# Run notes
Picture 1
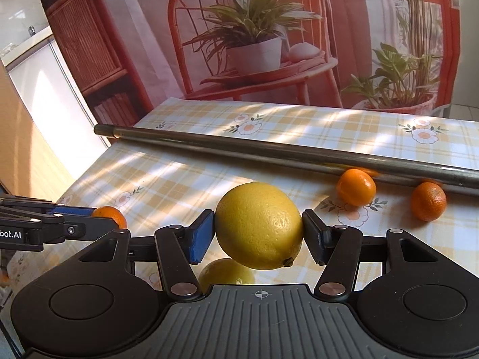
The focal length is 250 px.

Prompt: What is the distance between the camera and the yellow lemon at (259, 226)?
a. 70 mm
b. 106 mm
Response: b.

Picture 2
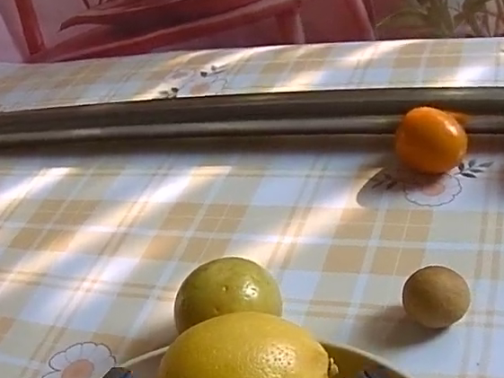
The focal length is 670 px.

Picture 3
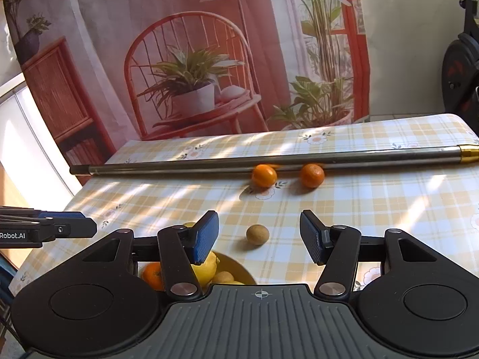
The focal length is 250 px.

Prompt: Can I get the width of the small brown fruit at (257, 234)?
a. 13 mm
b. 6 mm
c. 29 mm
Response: c.

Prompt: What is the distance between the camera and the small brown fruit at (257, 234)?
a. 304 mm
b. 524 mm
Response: a.

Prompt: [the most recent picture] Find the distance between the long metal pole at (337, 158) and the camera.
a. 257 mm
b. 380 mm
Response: b.

